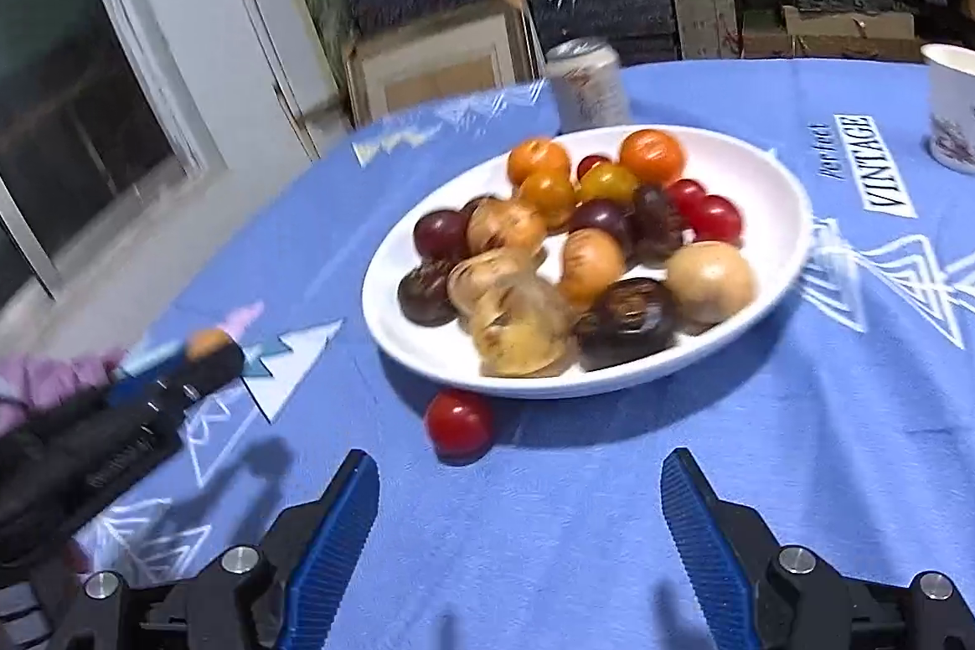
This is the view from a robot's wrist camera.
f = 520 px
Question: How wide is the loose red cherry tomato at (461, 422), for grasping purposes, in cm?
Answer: 3.0 cm

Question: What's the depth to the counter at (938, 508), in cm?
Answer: 13.5 cm

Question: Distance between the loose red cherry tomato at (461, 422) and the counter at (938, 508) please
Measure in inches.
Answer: 7.9 in

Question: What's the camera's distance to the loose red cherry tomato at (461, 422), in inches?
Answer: 8.6 in

